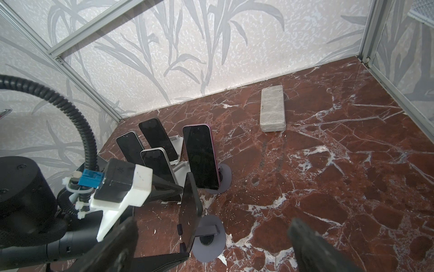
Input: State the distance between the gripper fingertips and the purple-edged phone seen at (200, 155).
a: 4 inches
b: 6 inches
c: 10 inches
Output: c
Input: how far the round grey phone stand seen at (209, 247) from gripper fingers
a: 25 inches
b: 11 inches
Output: b
